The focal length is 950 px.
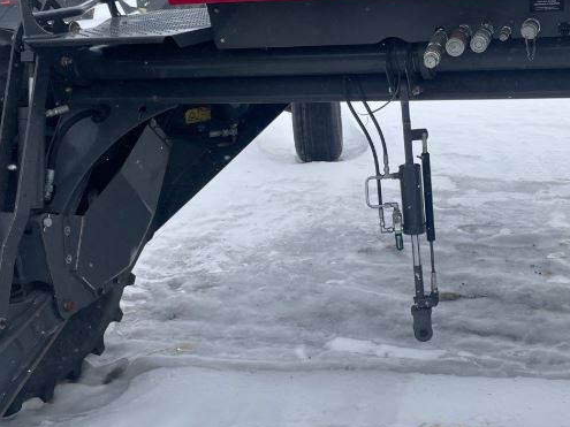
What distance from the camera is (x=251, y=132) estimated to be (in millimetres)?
3700

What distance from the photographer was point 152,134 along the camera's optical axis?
10.9ft

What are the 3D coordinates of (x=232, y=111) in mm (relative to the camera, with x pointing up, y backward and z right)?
(390, -3619, -199)

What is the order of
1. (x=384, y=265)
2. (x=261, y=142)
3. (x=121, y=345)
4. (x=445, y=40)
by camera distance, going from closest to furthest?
(x=445, y=40)
(x=121, y=345)
(x=384, y=265)
(x=261, y=142)

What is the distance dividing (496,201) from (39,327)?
10.4 feet

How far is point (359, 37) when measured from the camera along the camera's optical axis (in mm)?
2820

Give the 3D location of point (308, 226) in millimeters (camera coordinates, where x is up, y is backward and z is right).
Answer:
(-68, -5359, 132)

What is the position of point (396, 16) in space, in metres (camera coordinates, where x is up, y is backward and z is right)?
(0.58, -2.76, 0.33)

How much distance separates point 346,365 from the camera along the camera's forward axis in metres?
3.54

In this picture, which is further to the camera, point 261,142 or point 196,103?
point 261,142

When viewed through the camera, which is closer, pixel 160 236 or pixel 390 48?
pixel 390 48

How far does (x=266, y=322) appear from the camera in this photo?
13.3 ft

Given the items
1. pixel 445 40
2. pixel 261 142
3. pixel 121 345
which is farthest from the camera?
pixel 261 142

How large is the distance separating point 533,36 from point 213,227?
125 inches

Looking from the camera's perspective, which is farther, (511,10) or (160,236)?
(160,236)

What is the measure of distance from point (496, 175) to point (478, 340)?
256 centimetres

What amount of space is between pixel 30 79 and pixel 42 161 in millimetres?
259

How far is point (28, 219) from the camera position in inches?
118

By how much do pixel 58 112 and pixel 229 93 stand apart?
1.81 feet

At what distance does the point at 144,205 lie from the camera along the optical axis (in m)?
3.33

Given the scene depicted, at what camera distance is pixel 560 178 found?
5.86 metres

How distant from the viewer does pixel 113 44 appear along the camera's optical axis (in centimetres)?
293

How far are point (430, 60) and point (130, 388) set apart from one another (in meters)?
1.63
